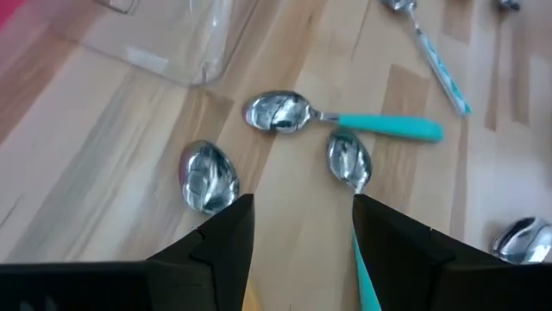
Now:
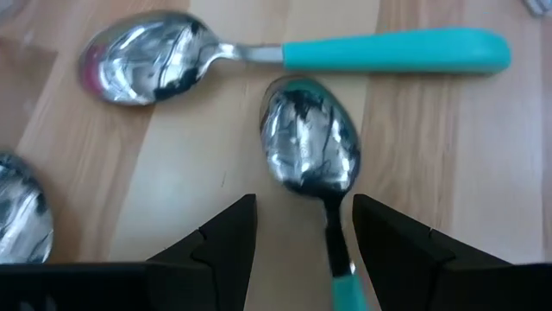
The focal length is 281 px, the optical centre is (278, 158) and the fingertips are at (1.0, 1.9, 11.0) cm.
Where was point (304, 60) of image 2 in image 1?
[348, 122]
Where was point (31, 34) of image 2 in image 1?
[223, 91]
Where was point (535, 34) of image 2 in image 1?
[458, 126]
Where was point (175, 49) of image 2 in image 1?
[281, 108]
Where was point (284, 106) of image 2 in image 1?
[335, 142]
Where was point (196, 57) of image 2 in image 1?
[298, 114]
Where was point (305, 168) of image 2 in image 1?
[347, 171]
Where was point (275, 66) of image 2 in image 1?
[334, 124]
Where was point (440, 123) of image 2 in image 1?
[407, 162]
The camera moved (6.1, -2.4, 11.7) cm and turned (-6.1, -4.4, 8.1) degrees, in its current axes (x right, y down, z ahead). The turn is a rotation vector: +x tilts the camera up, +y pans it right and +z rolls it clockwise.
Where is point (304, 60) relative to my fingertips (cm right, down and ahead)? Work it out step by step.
Match in image 1: (348, 122)
Lens distortion: small
With the camera's turn undone = (348, 122) rotated by (6.1, 4.4, -8.1) degrees = (365, 78)
Parallax in x = 365 − 304 = 61 px
Pixels from centre = 365 − 278 = 87 px
Depth = (focal length × move right − pixels from centre × move ahead) ÷ parallax = (281 × 6.1 − 87 × 11.7) ÷ 61 = (1714.1 − 1017.9) ÷ 61 = 696.2 ÷ 61 = 11.4 cm
Right of the camera = (x − centre x) × depth ÷ focal length = (304 − 278) × 11.4 ÷ 281 = 1.1 cm
Down from the camera = (y − centre y) × depth ÷ focal length = (60 − 158) × 11.4 ÷ 281 = -4.0 cm
From the fingertips = (right, down, depth) − fingertips = (1.1, -4.0, 11.4) − (1.0, 1.9, 11.0) = (0.1, -5.9, 0.4) cm
Between the fingers? no
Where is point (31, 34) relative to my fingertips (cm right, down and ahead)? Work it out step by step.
Match in image 1: (223, 91)
Lens distortion: small
With the camera's turn undone = (223, 91) rotated by (6.1, 4.4, -8.1) degrees = (233, 67)
Parallax in x = 233 − 31 = 202 px
Pixels from centre = 233 − 278 = -45 px
Depth = (focal length × move right − pixels from centre × move ahead) ÷ parallax = (281 × 6.1 − (-45) × 11.7) ÷ 202 = (1714.1 − (-526.5)) ÷ 202 = 2240.6 ÷ 202 = 11.1 cm
Right of the camera = (x − centre x) × depth ÷ focal length = (31 − 278) × 11.1 ÷ 281 = -9.8 cm
Down from the camera = (y − centre y) × depth ÷ focal length = (34 − 158) × 11.1 ÷ 281 = -4.9 cm
From the fingertips = (right, down, depth) − fingertips = (-9.8, -4.9, 11.1) − (1.0, 1.9, 11.0) = (-10.8, -6.8, 0.1) cm
Between the fingers? no
